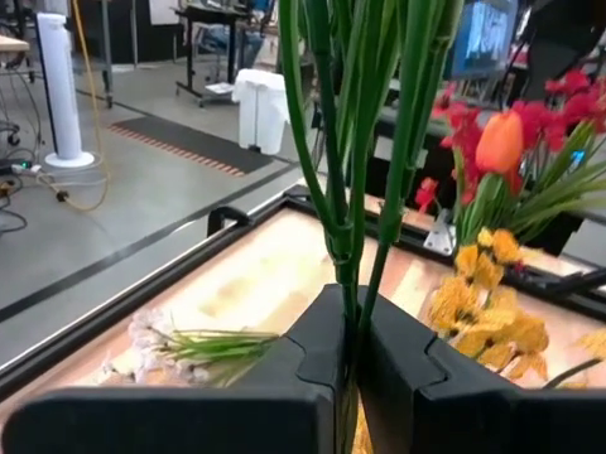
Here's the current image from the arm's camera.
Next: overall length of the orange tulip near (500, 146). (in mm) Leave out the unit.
44

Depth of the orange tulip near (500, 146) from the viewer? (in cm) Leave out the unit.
30

